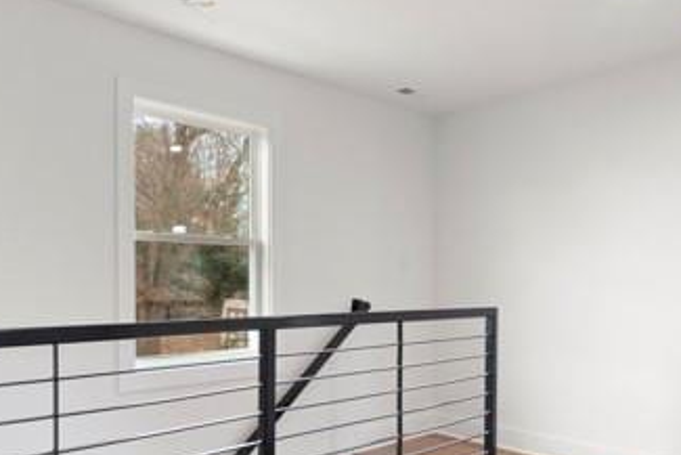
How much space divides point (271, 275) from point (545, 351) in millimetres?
1884

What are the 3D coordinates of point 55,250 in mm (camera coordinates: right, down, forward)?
(-1312, 104, 2543)

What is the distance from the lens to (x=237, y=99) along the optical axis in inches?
132

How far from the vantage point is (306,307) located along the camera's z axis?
11.9 ft

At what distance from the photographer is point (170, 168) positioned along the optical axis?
314cm

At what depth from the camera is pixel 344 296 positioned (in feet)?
12.7

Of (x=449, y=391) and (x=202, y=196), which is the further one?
(x=449, y=391)

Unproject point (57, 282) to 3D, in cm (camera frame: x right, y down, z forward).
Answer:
(-131, 25, 253)

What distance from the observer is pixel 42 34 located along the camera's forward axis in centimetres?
260

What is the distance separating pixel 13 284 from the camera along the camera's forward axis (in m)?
2.39

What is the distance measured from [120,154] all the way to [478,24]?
187 cm

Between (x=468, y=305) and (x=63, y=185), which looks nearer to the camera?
(x=63, y=185)

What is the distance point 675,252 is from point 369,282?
68.3 inches

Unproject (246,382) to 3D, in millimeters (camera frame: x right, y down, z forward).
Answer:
(-547, 891, 3235)

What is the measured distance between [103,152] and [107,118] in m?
0.17

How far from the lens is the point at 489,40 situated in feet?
10.9

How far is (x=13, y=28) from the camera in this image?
2503 millimetres

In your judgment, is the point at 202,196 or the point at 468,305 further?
the point at 468,305

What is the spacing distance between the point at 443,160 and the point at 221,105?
1981 millimetres

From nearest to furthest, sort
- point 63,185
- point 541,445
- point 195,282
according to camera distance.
point 63,185
point 195,282
point 541,445

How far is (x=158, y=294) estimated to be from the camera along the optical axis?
2.99 meters

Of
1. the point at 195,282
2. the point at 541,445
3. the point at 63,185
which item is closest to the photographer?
the point at 63,185

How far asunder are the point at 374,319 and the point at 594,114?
2292 mm
